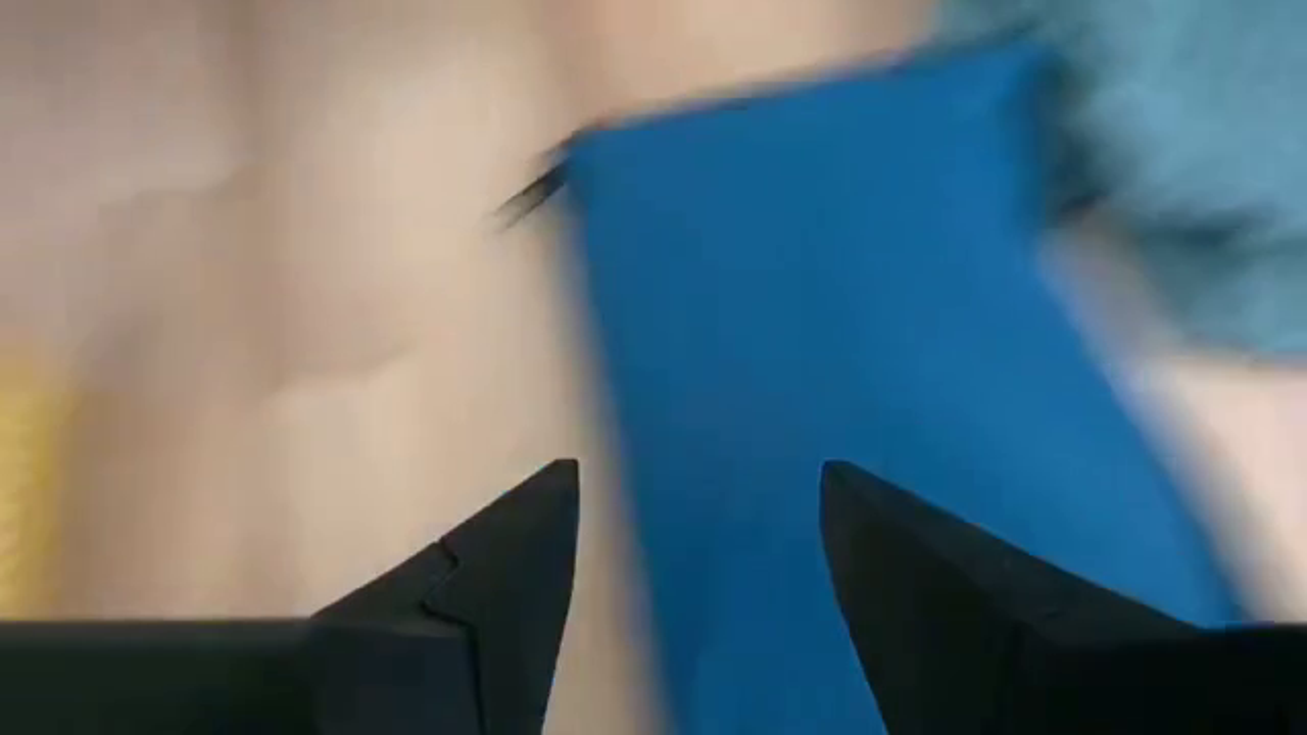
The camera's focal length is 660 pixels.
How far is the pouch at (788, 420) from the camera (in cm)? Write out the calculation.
True size ≈ 13.1 cm
Edges: (623, 457), (1093, 352)
Size in pixels = sqrt((1093 - 623)^2 + (457 - 352)^2) = 482 px
Depth = focal length * true size / size in pixels = 660 * 13.1 / 482 = 17.9 cm
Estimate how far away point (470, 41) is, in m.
0.26
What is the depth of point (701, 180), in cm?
19.4
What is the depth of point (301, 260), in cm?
22.6
